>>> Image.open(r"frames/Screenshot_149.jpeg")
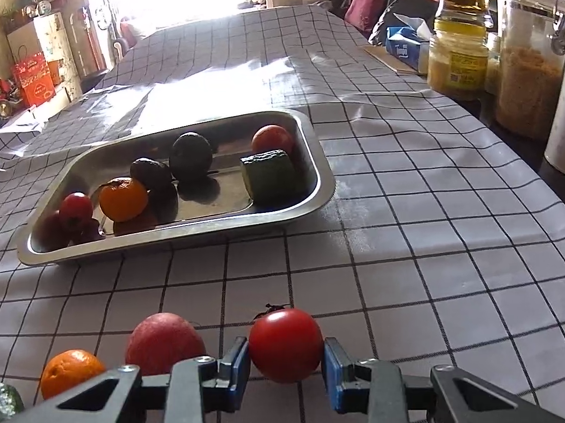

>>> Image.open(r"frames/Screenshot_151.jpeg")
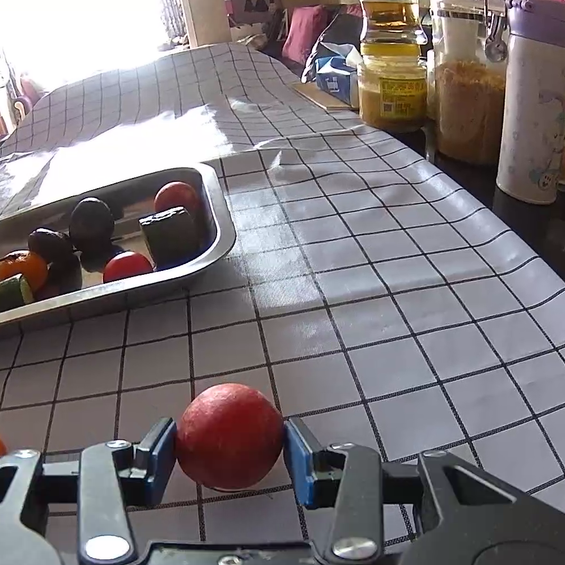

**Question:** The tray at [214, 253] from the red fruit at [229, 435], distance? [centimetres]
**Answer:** About 14.9 centimeters

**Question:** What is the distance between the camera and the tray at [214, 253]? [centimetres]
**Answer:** About 24.8 centimeters

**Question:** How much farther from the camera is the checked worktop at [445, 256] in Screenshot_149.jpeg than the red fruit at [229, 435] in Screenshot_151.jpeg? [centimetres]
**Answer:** 9.7 centimeters

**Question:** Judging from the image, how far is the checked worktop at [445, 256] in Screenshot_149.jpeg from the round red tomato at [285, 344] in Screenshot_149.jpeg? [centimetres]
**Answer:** About 14.3 centimeters

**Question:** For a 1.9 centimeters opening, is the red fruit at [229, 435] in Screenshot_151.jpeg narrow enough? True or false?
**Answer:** False

